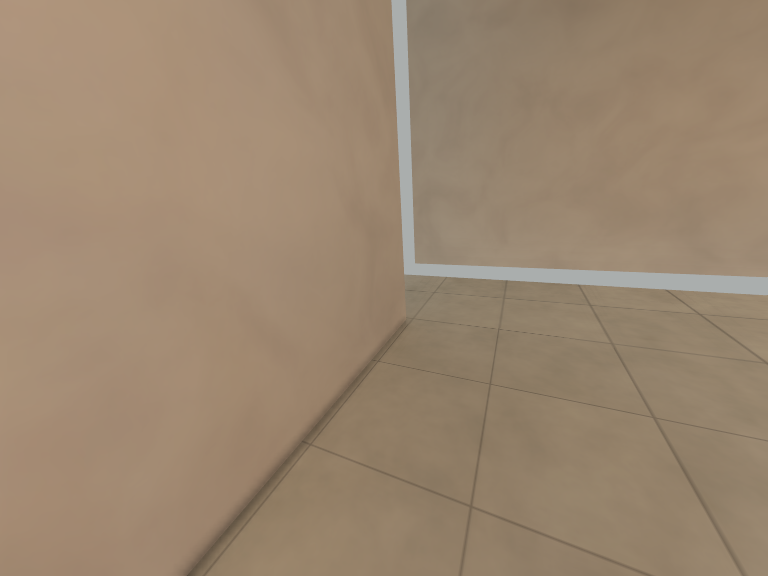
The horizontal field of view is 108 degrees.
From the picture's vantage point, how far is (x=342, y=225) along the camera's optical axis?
87.0 centimetres

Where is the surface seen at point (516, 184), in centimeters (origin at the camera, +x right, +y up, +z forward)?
(98.2, 76.7, 207.3)

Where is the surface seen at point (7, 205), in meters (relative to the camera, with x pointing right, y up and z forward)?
(-0.401, 0.088, 0.298)

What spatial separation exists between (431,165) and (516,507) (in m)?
2.241

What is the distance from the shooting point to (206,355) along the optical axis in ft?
1.666

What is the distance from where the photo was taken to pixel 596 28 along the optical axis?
1.655m

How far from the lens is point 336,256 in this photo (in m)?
0.853

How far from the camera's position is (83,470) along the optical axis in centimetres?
36.9

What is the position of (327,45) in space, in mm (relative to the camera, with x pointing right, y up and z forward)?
(-150, 645, 744)

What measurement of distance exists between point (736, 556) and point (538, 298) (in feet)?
4.055

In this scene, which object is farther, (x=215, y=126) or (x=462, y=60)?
(x=462, y=60)

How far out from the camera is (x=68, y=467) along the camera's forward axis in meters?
0.356

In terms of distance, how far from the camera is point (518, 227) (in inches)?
84.93

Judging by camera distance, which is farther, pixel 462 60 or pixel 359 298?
pixel 462 60

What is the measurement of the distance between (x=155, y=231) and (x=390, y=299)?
0.926 m

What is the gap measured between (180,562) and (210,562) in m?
0.053

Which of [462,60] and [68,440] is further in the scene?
[462,60]

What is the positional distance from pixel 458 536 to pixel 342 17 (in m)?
1.294

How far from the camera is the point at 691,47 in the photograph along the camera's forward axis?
60.19 inches

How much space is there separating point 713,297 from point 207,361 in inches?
89.01

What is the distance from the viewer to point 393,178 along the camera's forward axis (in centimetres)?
119.0

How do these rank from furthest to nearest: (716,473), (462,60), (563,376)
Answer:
(462,60), (563,376), (716,473)

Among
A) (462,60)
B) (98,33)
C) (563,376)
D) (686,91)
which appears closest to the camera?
(98,33)
